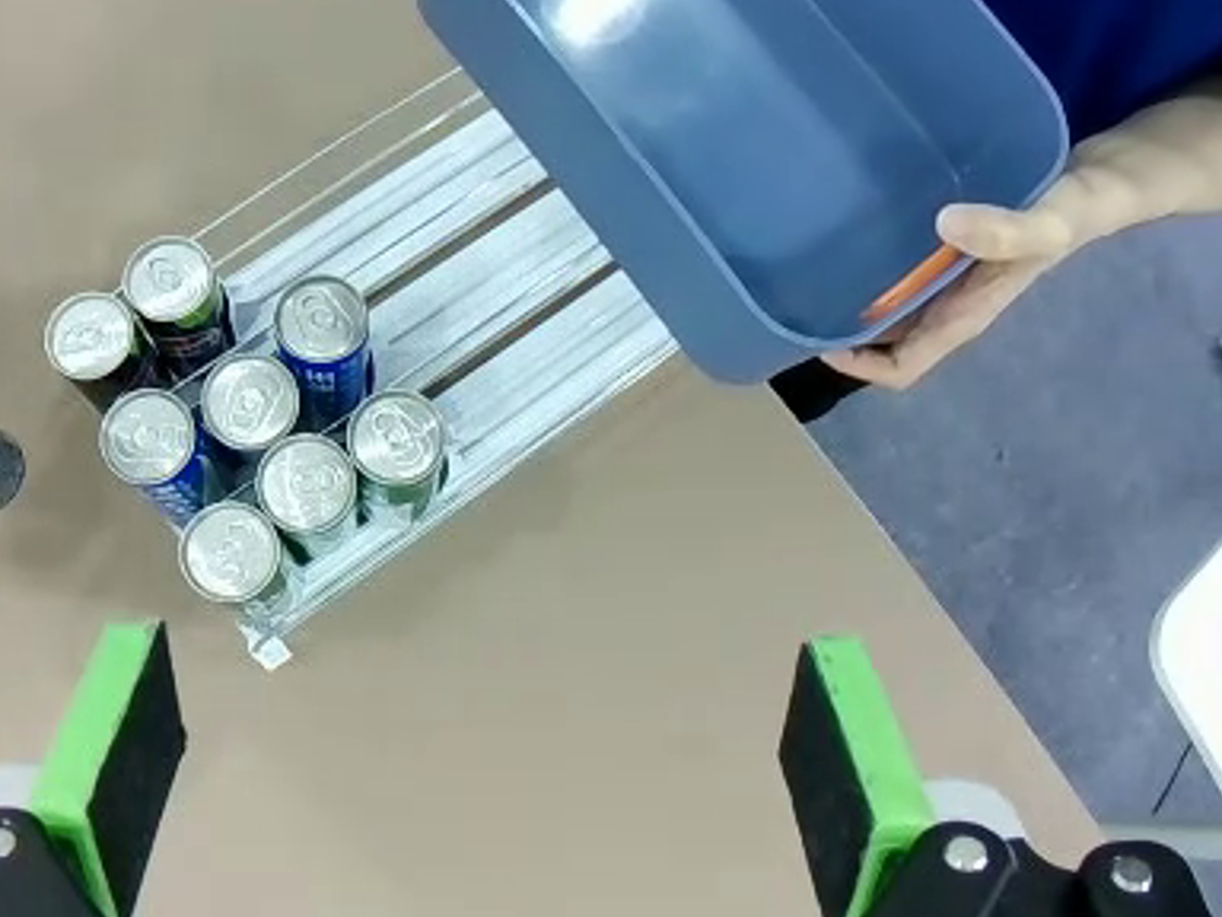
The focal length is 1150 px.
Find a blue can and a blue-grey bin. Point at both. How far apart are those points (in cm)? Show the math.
Blue can: at (319, 319), depth ≈ 61.4 cm
Blue-grey bin: at (723, 39), depth ≈ 57.2 cm
Gap across the image ≈ 25.7 cm
Depth gap = 61.4 - 57.2 = 4.2 cm
Total distance = sqrt(gap across the image^2 + depth gap^2) = sqrt(25.7^2 + 4.2^2) = 26.0 cm
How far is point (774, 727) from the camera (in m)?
0.688
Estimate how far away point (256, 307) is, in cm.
75.9
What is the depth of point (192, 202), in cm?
78.6
